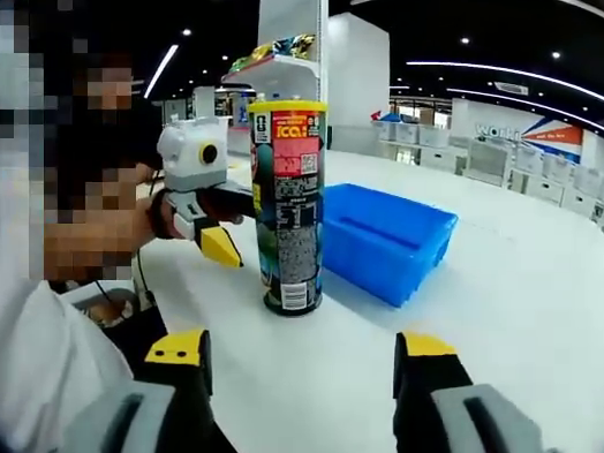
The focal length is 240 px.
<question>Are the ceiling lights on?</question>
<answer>Yes, they are lit.</answer>
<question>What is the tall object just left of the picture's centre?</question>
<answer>It is a dark cylindrical can with a yellow rim and a printed label.</answer>
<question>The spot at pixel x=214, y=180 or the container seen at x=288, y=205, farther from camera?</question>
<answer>The spot at pixel x=214, y=180.</answer>
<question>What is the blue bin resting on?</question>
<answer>A white table.</answer>
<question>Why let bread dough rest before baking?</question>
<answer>Resting gives the yeast time to make gas, so the dough rises and the bread turns out lighter.</answer>
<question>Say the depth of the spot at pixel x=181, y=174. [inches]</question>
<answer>9.9 in.</answer>
